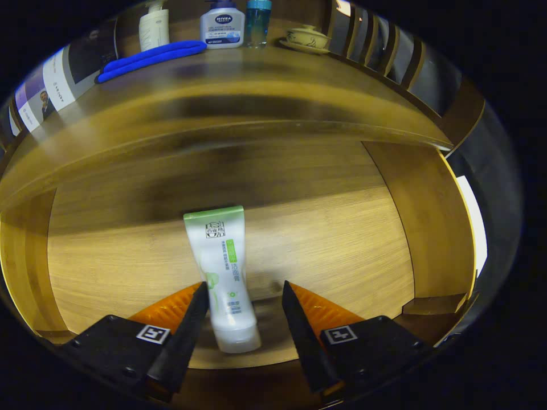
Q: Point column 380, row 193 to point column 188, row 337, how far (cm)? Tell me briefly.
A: Best guess: 25.2 centimetres.
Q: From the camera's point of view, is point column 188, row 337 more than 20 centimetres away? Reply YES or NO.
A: NO.
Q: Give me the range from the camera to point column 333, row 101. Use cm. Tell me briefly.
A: Estimated at 9.8 centimetres.
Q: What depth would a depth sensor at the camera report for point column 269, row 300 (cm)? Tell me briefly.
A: 14.5 centimetres from the camera.
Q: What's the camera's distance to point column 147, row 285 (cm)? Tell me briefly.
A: Around 12.5 centimetres.
